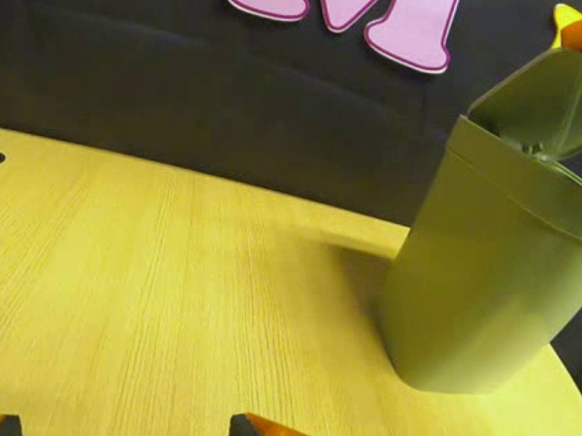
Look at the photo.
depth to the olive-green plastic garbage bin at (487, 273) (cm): 39
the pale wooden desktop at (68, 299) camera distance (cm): 38
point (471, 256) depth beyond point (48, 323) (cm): 7
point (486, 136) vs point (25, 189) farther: point (25, 189)
